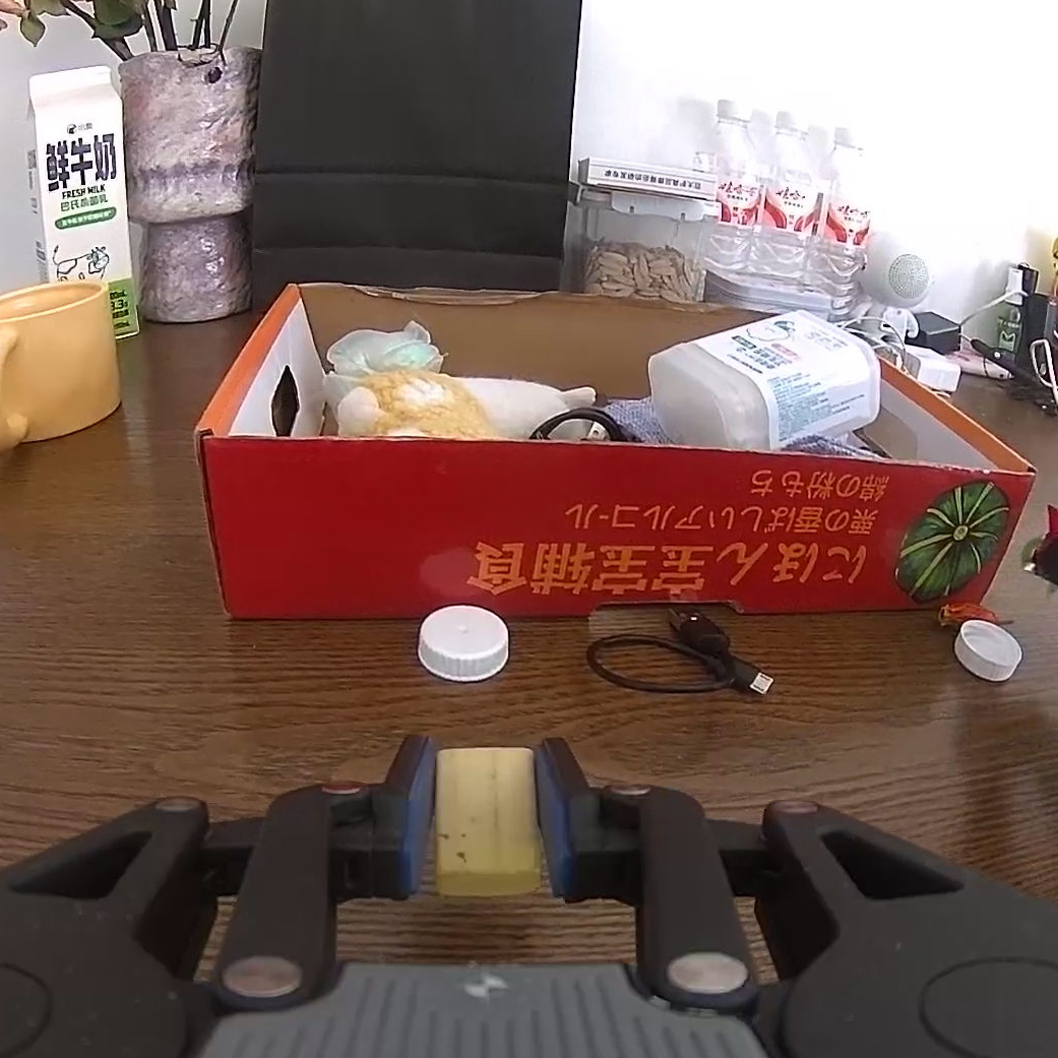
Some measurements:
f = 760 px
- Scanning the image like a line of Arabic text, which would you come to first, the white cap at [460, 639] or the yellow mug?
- the white cap
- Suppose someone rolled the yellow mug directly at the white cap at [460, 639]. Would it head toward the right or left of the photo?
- right
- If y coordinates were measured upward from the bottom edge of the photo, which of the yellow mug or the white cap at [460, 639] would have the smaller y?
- the white cap
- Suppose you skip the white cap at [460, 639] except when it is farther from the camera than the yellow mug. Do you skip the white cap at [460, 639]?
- yes
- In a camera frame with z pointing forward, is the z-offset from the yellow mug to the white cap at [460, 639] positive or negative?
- negative
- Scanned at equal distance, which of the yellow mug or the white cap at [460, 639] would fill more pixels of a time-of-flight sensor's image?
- the yellow mug
